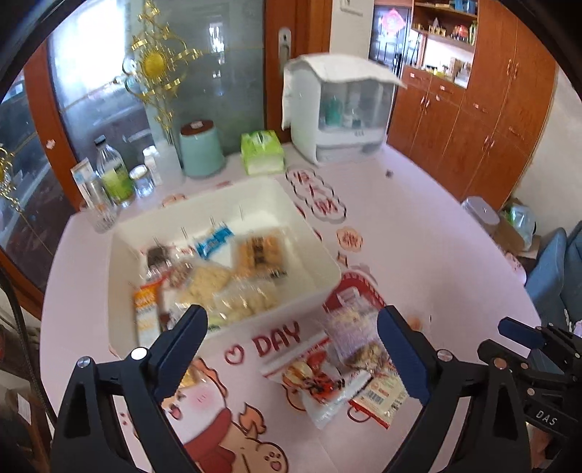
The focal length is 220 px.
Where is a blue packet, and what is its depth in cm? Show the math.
Pixel: (211, 243)
Edges: (198, 254), (228, 227)
Apparent span = sqrt((228 - 198)^2 + (254 - 227)^2) = 40 px
Physical span: about 7.3 cm
Depth = focal length * physical span / apparent span = 220 * 7.3 / 40 = 40.1 cm
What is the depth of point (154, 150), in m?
0.457
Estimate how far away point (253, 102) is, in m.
0.550
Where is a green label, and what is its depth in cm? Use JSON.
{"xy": [118, 184], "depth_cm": 42.4}
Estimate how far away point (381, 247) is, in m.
0.406
